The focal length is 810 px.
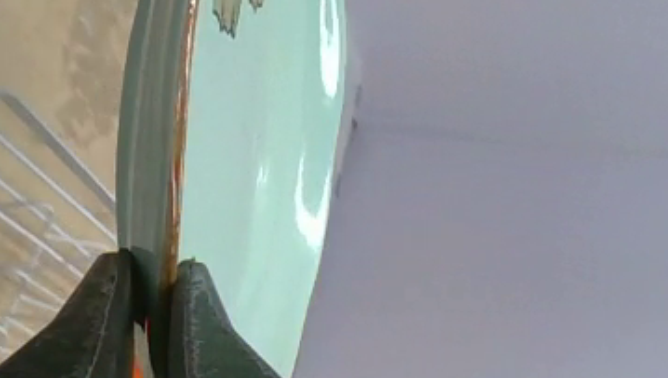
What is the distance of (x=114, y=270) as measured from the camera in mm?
125

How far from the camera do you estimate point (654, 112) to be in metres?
0.99

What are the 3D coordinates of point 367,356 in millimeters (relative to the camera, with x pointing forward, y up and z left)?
(1063, -212, -37)

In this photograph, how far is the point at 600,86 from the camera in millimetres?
962

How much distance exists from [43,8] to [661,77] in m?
0.68

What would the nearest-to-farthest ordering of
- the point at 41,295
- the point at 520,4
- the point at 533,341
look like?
the point at 41,295 → the point at 520,4 → the point at 533,341

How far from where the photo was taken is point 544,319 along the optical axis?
1039 mm

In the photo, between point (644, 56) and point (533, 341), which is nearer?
point (644, 56)

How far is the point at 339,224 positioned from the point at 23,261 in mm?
661

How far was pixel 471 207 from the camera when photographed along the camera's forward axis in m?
1.12

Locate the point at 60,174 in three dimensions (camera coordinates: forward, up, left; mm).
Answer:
(546, 10, 194)

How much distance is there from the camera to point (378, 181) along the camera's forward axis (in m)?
1.16

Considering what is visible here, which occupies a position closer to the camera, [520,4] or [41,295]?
[41,295]

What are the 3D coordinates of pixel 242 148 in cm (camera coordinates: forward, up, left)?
(20.7, 1.1, 2.4)

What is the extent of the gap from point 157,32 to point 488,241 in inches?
38.79

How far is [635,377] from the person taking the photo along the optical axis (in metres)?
0.99

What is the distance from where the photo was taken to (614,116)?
1.02 m

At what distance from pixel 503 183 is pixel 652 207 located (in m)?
0.18

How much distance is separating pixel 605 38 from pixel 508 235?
1.016 ft

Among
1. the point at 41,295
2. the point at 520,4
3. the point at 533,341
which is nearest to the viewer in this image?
the point at 41,295

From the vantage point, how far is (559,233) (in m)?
1.08

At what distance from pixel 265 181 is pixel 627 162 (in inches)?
37.57
